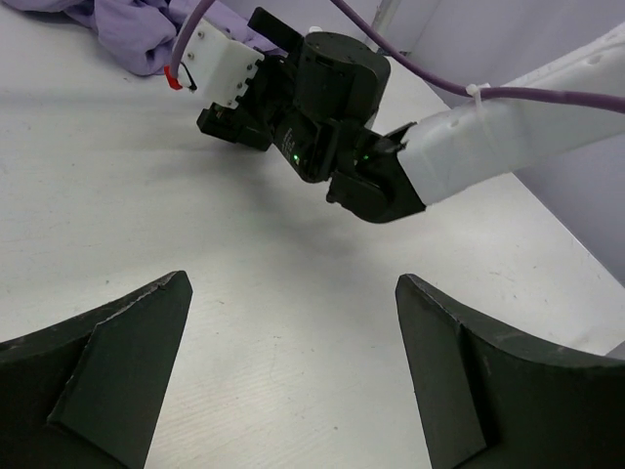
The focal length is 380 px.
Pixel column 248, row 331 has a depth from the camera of 0.33 m.
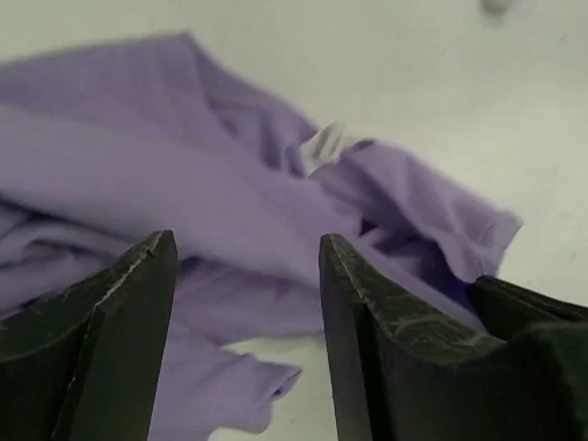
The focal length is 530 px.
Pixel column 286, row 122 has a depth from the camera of 0.31 m.
